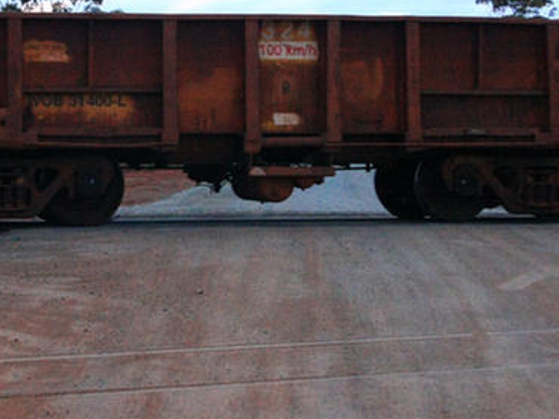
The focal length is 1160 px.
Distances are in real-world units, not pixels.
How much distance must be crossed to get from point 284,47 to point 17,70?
3.39 m

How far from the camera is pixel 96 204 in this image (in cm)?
1426

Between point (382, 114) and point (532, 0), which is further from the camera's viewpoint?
point (532, 0)

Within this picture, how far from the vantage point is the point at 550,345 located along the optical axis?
7785mm

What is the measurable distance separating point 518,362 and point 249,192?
781 cm

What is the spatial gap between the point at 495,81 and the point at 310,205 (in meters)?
8.67

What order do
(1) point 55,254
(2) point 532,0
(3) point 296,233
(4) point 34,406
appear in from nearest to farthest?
(4) point 34,406 → (1) point 55,254 → (3) point 296,233 → (2) point 532,0

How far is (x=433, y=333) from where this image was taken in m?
8.03

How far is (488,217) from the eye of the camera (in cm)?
1628

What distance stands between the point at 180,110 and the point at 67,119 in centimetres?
140

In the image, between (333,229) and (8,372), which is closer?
(8,372)

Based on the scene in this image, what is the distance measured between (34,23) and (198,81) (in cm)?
215

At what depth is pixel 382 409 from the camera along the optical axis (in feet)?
20.8

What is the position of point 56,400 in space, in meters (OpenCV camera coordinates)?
(-1.21, 1.04, 6.30)

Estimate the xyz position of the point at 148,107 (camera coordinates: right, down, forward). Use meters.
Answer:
(-1.63, -1.27, 14.24)

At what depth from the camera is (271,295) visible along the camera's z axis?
9.12 meters

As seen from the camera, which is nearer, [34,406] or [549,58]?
[34,406]

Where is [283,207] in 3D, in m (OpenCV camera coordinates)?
(0.06, -0.05, 22.33)

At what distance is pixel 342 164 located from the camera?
15.4m

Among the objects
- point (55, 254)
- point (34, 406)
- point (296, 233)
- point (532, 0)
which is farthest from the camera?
point (532, 0)

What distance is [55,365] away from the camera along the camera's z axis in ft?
23.1

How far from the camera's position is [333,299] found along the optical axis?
896 centimetres

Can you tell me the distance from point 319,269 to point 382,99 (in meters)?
5.22
